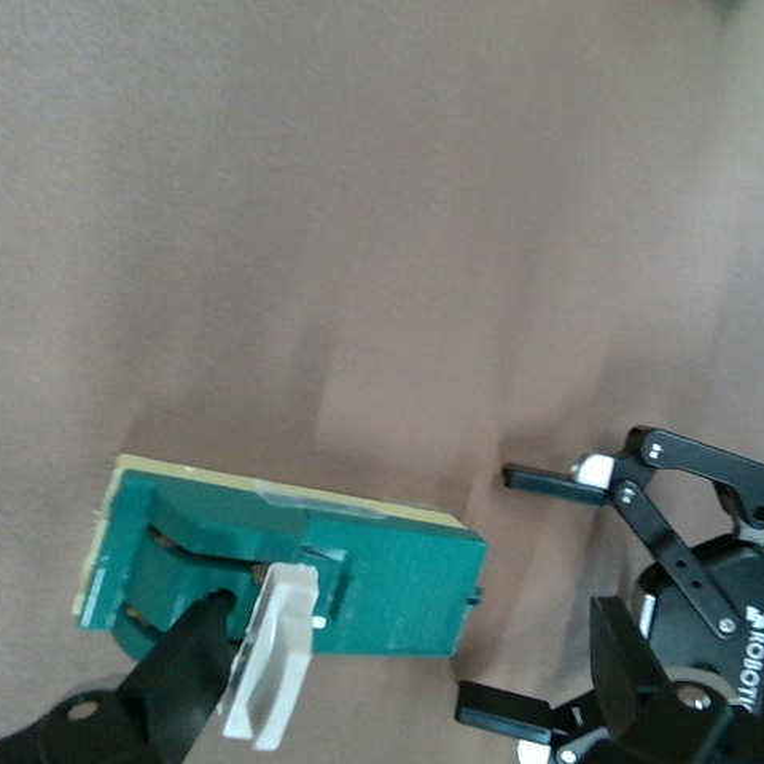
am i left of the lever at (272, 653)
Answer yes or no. No.
